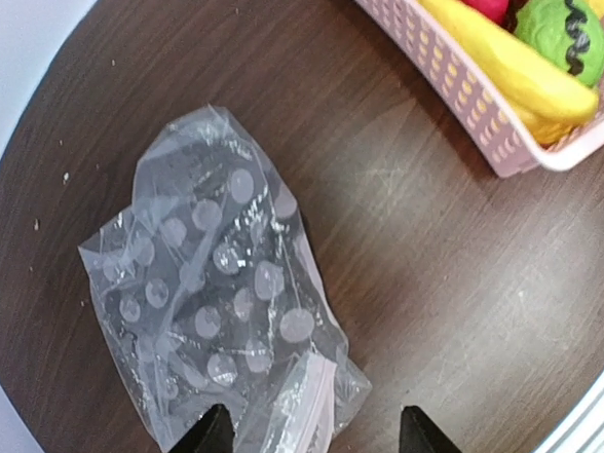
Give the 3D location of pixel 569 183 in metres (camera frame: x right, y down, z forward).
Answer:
(0.209, -0.037, 0.214)

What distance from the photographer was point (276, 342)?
0.815 feet

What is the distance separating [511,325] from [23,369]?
0.56 m

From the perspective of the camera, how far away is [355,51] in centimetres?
26.1

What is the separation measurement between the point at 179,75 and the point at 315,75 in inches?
5.30

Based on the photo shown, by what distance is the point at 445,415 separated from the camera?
0.732 ft

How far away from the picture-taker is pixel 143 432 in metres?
0.28

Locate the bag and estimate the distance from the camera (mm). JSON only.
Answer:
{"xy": [216, 306], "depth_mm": 262}

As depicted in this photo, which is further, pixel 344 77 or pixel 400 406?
pixel 344 77

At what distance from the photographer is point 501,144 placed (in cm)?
18.8

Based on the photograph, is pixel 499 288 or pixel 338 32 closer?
pixel 499 288

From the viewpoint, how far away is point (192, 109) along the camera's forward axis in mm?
291

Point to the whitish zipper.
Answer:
[307,410]

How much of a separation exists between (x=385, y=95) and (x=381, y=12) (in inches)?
2.62

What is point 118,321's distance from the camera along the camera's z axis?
29.2 cm

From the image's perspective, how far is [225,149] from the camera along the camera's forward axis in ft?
0.73

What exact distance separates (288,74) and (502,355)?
28.2 centimetres

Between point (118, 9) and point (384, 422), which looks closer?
point (384, 422)

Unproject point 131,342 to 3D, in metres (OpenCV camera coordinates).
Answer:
(-0.162, 0.107, 0.288)
